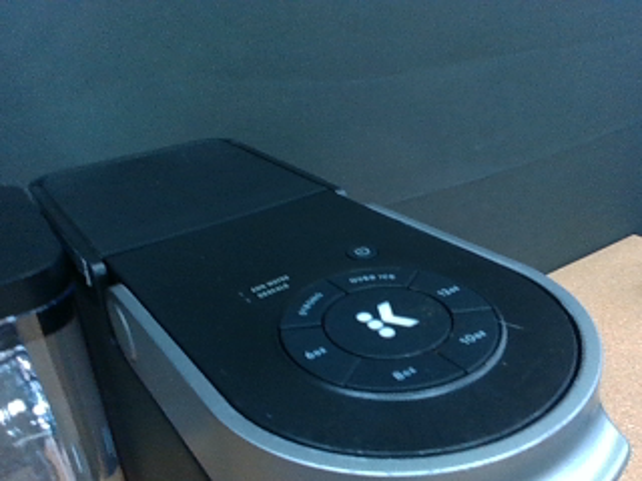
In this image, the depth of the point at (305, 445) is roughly 5.7 in.
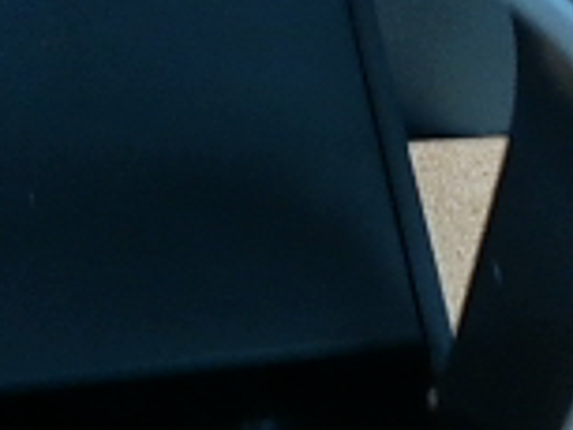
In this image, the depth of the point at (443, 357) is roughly 7.8 in.
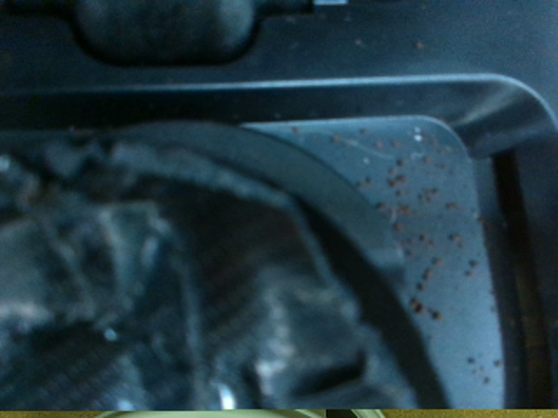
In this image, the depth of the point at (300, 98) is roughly 2.8 in.
